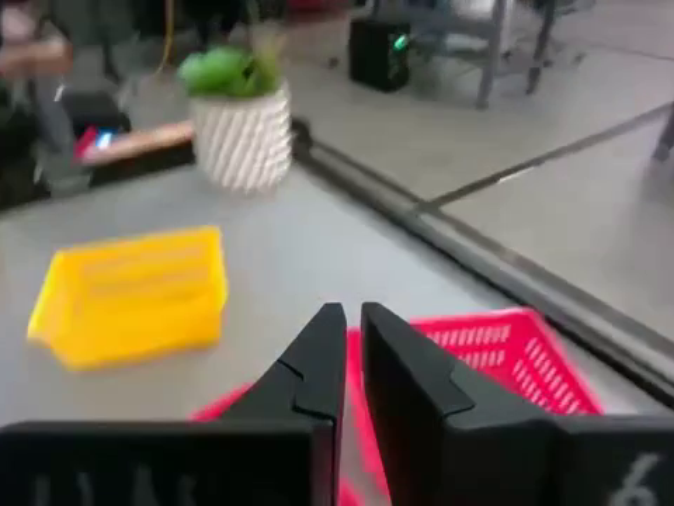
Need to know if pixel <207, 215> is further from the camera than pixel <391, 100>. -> No
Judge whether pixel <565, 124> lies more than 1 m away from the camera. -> Yes
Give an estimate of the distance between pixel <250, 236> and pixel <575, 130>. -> Roughly 2.86 m
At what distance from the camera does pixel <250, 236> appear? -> Roughly 0.53 m
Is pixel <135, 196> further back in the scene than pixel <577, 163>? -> No
